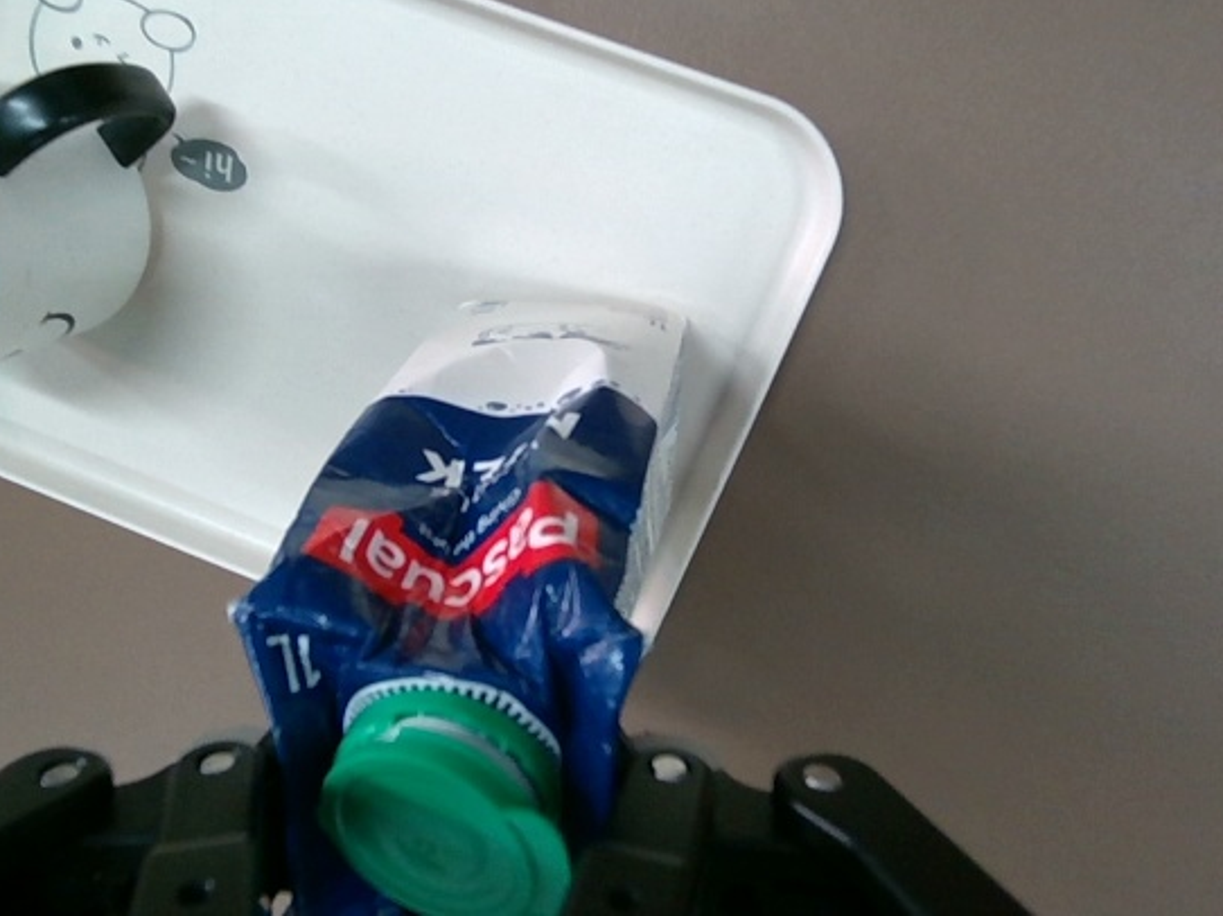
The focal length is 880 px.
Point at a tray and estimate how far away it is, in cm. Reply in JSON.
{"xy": [398, 147], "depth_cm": 28.5}
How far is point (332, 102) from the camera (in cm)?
28.4
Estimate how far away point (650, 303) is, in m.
0.285
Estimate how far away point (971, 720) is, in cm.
31.1
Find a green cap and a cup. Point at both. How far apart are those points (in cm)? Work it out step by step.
Green cap: at (443, 790), depth: about 10.2 cm
Cup: at (3, 251), depth: about 22.9 cm
Difference in the image plane: about 15.2 cm
Depth difference = 22.9 - 10.2 = 12.7 cm
Total distance = sqrt(difference in the image plane^2 + depth difference^2) = sqrt(15.2^2 + 12.7^2) = 19.8 cm
